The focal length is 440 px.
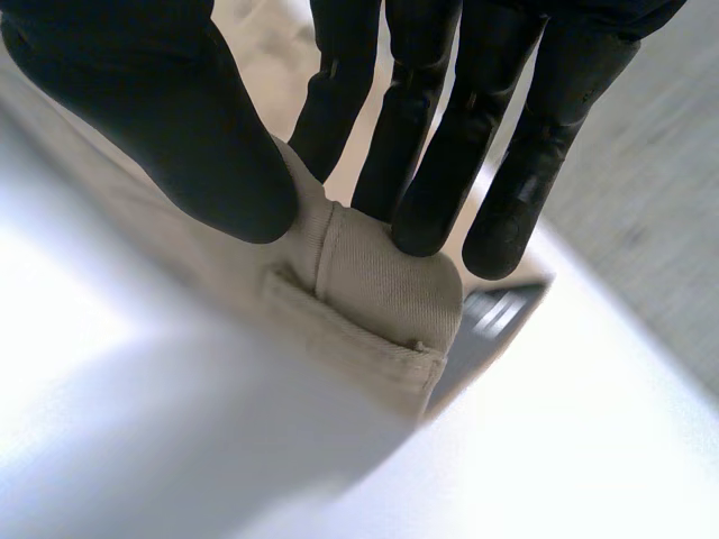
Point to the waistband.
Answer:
(383, 276)

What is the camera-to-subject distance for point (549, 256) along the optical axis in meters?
0.56

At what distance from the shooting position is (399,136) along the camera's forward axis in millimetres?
139

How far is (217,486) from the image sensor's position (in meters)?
0.17

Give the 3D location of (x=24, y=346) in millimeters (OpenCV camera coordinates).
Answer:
(-120, 29, 159)

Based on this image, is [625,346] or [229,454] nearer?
[229,454]

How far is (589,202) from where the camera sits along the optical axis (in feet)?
1.93

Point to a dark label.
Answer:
[494,319]

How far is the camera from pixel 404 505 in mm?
206

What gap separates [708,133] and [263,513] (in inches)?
23.54

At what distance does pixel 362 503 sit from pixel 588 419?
0.785ft

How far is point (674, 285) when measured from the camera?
1.769ft

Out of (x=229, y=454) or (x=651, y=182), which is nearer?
(x=229, y=454)

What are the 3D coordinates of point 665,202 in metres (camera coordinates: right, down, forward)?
(0.376, -0.077, 0.532)

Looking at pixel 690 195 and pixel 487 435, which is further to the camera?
pixel 690 195

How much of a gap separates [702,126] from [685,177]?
0.06m

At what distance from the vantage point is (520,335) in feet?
1.24

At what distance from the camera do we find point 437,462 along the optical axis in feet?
0.77

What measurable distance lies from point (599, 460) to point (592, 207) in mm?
371
